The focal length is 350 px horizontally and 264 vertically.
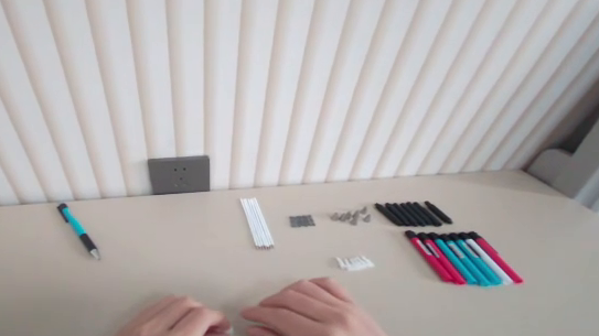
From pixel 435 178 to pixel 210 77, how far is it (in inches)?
26.90

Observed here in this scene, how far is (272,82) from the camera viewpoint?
105.0cm

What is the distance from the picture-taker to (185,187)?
0.52m

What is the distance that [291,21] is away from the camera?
888 millimetres

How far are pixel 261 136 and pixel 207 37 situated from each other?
1.646ft

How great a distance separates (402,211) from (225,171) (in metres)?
0.85

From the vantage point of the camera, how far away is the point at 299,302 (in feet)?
1.12

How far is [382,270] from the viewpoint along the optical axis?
47.4 cm

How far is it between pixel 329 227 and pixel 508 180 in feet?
1.20

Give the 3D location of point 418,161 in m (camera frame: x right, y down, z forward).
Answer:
(0.182, -0.021, 0.646)

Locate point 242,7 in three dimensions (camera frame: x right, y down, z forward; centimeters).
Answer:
(-14.2, -55.2, 82.4)

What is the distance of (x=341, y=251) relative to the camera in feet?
1.60

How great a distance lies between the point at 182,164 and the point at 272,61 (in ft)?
2.14

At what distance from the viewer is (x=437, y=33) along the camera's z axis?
0.43 m

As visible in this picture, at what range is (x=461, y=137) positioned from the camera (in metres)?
0.62

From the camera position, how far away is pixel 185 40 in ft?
2.83

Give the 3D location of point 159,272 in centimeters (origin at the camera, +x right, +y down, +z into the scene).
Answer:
(-16.0, 15.6, 40.3)
